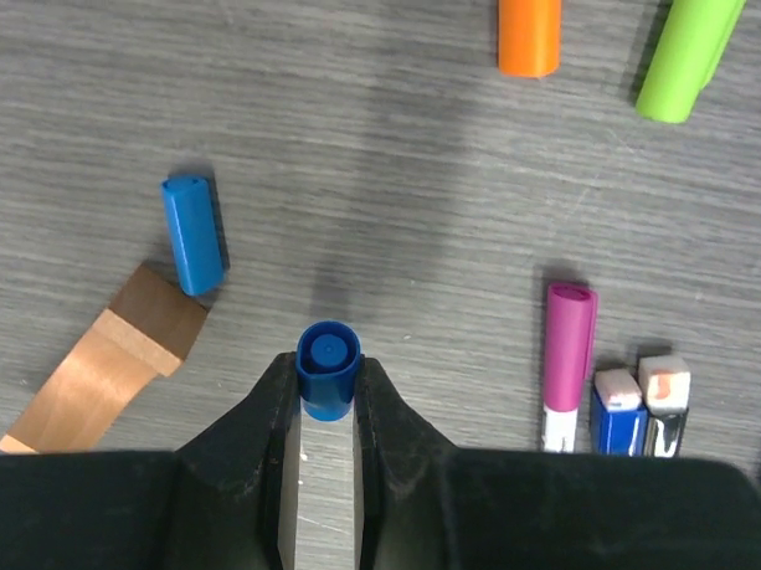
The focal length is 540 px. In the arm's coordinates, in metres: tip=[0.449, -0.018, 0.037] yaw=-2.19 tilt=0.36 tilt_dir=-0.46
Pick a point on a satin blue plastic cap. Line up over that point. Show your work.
Satin blue plastic cap: pixel (327, 348)
Going straight down, the gripper lands at: (323, 365)
Offset right in the image ≈ 0.002 m
Offset up in the image ≈ 0.016 m
Image right, in the arm's axes = (cos(yaw), sin(yaw)) = (cos(-2.19), sin(-2.19)) = (-0.580, -0.814)
Image up, in the arm's axes = (-sin(yaw), cos(yaw)) = (0.814, -0.580)
Move = offset right × image right + offset up × image up = 0.002 × (-0.580, -0.814) + 0.016 × (0.814, -0.580) = (0.012, -0.011) m
Target = tip + move = (0.449, -0.018) + (0.012, -0.011) = (0.461, -0.029) m
Length of the move = √(0.012² + (-0.011)²) = 0.016 m
Lined up before the move (within 0.02 m)? 0.016 < 0.02, so yes
